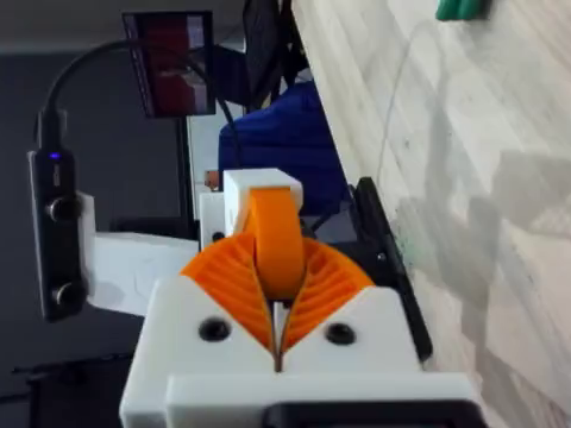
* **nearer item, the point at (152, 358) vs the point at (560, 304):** the point at (152, 358)
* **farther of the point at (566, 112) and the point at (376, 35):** the point at (376, 35)
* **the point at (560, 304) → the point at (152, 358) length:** 226 millimeters
